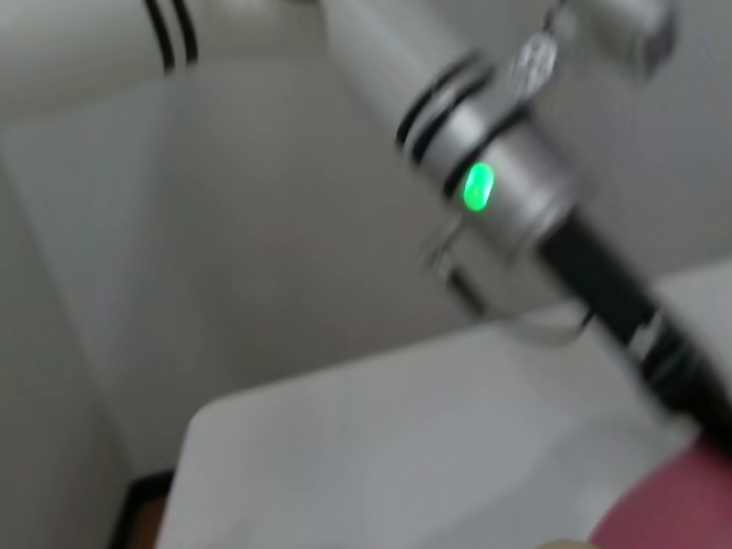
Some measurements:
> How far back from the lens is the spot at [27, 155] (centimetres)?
142.4cm
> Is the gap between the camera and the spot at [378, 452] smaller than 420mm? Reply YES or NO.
NO
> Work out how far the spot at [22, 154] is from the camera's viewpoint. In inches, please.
56.1in
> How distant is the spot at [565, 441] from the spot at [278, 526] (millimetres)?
214mm
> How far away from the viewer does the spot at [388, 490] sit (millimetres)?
590mm
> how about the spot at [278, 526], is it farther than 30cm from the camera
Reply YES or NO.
YES
